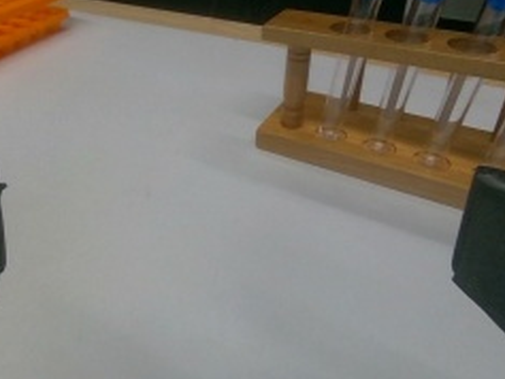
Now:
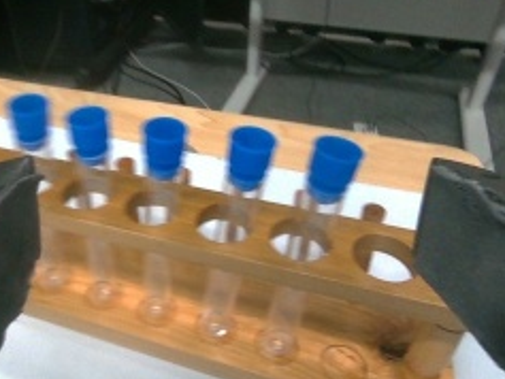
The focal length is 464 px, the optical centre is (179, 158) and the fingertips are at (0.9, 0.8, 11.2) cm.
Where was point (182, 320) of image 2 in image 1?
[456, 169]
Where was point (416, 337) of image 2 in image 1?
out of view
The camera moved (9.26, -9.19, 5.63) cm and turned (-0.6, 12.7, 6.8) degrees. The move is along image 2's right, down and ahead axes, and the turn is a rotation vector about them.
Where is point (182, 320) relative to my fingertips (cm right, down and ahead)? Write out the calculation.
In image 1: (456, 169)
Lens distortion: small
Without the rotation = (456, 169) rotated by (0.6, -12.7, -6.8) degrees = (330, 139)
Shift in y = 139 - 320 = -181 px
Pixels from centre = 139 - 158 = -19 px
Depth = (focal length · move down - pixels from centre · move ahead) / shift = (464 · (-9.19) - (-19) · 5.63) / (-181) = (-4264.16 - (-106.97)) / (-181) = -4157.19 / (-181) = 23.0 cm
Right of the camera = (x - centre x) · depth / focal length = (182 - 179) · 23.0 / 464 = 0.1 cm
Down from the camera = (y - centre y) · depth / focal length = (320 - 158) · 23.0 / 464 = 8.0 cm
Offset = (right, down, depth) - fingertips = (0.1, 8.0, 23.0) - (0.9, 0.8, 11.2) = (-0.8, 7.2, 11.8) cm
Would closing now pinch that exact spot? no
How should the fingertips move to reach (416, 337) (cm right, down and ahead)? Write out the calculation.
In image 1: out of view, so can't triangulate
Estimated depth ≈ 18.4 cm
Right of the camera = (x - centre x) · depth / focal length = (416 - 179) · 18.4 / 464 = 9.4 cm
Down from the camera = (y - centre y) · depth / focal length = (337 - 158) · 18.4 / 464 = 7.1 cm
Offset = (right, down, depth) - fingertips = (9.4, 7.1, 18.4) - (0.9, 0.8, 11.2) = (8.5, 6.3, 7.2) cm
Would closing now pinch that exact spot? no
